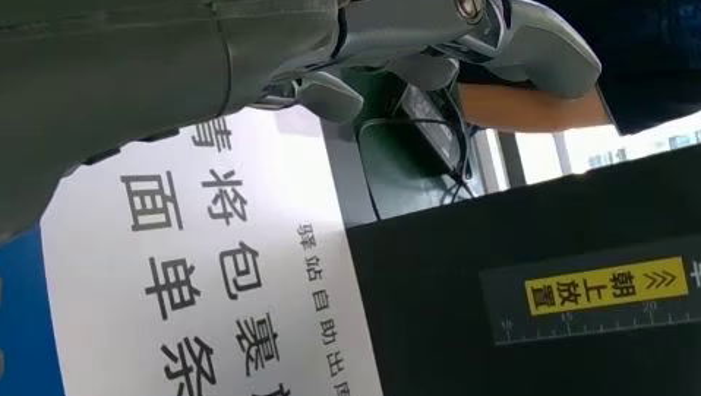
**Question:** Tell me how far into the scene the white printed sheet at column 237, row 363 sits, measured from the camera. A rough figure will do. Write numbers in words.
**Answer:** three hundred nine millimetres

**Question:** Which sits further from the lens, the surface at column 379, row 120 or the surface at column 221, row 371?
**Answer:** the surface at column 379, row 120

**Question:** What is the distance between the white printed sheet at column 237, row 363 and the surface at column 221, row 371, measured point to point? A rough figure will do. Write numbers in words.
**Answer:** eleven millimetres

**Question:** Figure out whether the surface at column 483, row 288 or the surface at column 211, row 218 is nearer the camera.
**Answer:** the surface at column 211, row 218

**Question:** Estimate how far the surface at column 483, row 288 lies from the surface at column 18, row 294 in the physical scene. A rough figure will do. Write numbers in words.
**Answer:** two hundred thirty-seven millimetres

